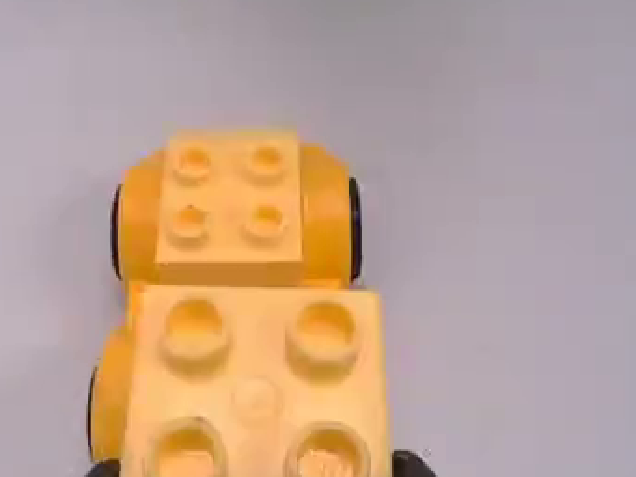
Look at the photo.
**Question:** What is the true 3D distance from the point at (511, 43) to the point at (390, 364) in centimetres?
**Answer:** 12.5

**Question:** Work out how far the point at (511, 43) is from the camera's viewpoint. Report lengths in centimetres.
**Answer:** 24.9

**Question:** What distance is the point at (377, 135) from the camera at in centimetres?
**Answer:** 22.7

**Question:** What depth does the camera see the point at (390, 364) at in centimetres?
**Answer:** 18.6

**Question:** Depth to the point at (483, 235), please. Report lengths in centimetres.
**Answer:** 20.8

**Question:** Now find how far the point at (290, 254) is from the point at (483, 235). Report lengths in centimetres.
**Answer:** 7.3

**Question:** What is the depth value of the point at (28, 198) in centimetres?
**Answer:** 21.0

